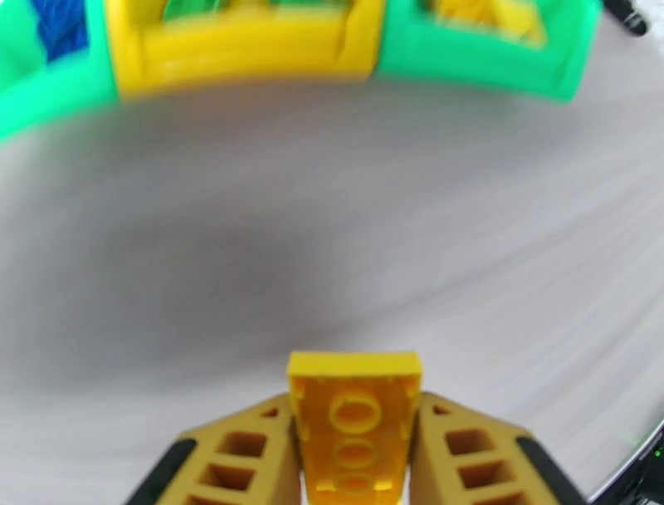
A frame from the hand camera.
Input: What's the camera depth reading for the point at (179, 240) (inches)?
Output: It's roughly 6.0 in from the lens.
Input: Work out how far the point at (87, 291) is from the camera's viewpoint. Give it in inches.
Output: It's about 5.6 in away.
Input: Quick one: the point at (496, 379) nearer the lens than the point at (325, 430)?
Output: No.
Input: What's the camera depth reading for the point at (156, 388) (inches)?
Output: The point at (156, 388) sits about 5.6 in away.
Input: Distance of the point at (204, 190) from the lens (inches)?
Output: Its depth is about 6.1 in.
Input: Distance between the point at (87, 291) and the point at (204, 190) please
Give it in inches.
Output: That's roughly 3.5 in.
Input: Depth estimate for the point at (461, 208), please. Give it in inches.
Output: 6.7 in or so.
Input: Let me check the distance from the point at (325, 430) to the point at (496, 379). Give it in inches.
Output: Around 4.9 in, point to point.
